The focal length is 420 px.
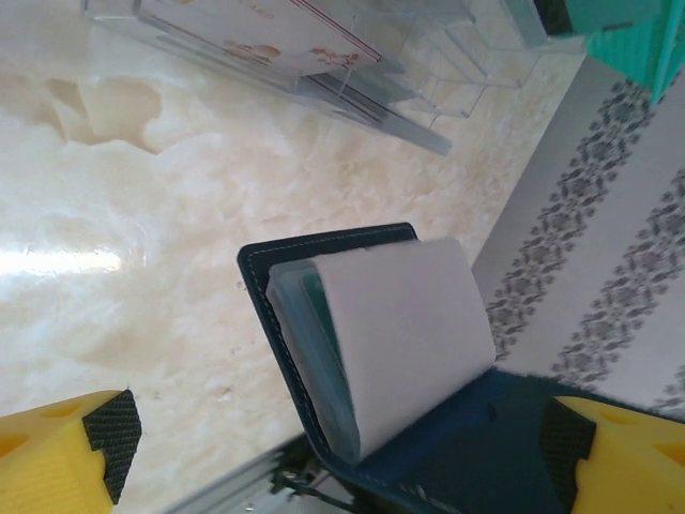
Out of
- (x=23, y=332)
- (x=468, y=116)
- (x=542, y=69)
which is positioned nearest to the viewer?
(x=23, y=332)

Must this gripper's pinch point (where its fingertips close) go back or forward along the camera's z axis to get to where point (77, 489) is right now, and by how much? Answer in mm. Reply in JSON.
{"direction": "back", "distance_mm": 19}

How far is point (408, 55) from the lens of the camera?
27.1 cm

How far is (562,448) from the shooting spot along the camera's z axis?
0.282 feet

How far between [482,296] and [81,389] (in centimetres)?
65.0

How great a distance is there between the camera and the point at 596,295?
25.06 inches

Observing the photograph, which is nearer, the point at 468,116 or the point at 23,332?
the point at 23,332

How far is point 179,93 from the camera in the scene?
0.169 metres

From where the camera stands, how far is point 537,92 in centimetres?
49.3

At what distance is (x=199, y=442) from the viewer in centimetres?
30.9

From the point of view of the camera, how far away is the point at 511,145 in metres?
0.515

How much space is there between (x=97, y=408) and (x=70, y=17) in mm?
122

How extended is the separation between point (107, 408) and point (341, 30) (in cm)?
13.4

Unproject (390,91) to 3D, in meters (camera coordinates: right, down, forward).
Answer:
(0.033, -0.101, 0.250)

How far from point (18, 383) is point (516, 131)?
52.4cm

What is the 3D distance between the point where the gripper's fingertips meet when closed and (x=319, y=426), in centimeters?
2.9

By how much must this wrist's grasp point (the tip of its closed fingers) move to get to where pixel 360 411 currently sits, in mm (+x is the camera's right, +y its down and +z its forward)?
(6, 7, 21)

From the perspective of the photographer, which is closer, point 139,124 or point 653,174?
point 139,124

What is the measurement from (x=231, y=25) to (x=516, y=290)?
2.181 feet

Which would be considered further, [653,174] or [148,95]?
[653,174]

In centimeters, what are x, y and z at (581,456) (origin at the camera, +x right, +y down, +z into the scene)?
(4.7, 3.7, 7.9)

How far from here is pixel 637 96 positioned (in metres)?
0.608

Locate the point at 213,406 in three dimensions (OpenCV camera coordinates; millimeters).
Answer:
(-87, 104, 299)

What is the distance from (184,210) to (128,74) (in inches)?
2.57

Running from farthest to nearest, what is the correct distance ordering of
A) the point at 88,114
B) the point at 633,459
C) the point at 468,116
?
the point at 468,116, the point at 88,114, the point at 633,459

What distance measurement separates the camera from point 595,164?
0.637m

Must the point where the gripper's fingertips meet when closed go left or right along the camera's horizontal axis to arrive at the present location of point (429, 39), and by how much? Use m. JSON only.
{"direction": "right", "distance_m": 0.062}
